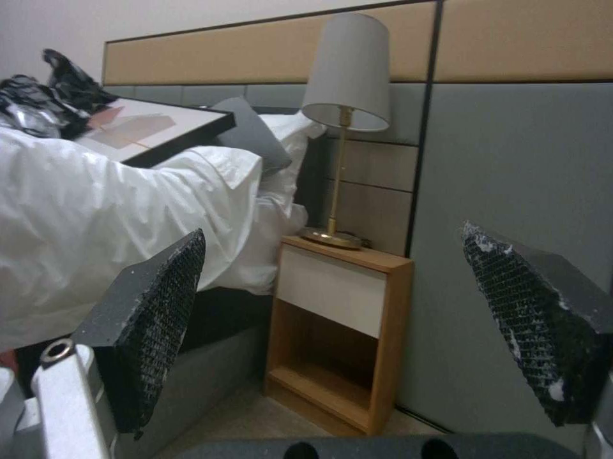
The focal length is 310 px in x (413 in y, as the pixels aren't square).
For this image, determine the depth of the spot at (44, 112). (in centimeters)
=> 94.6 cm
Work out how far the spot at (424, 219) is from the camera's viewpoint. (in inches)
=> 43.9 in
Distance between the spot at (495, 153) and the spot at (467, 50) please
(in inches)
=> 10.8 in
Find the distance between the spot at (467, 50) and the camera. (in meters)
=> 1.016 m
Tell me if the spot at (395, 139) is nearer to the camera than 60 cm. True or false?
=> false
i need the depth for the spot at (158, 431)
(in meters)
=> 0.772 m
